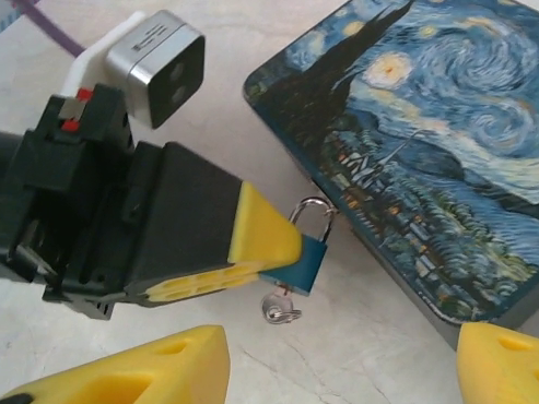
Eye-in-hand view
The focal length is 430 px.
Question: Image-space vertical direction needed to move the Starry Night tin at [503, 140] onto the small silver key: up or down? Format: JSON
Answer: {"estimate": "down"}

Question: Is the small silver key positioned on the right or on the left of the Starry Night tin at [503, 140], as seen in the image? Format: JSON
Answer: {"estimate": "left"}

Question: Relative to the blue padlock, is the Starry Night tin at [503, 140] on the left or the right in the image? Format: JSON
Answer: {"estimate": "right"}

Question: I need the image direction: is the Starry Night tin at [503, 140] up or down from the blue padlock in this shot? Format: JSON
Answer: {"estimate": "up"}

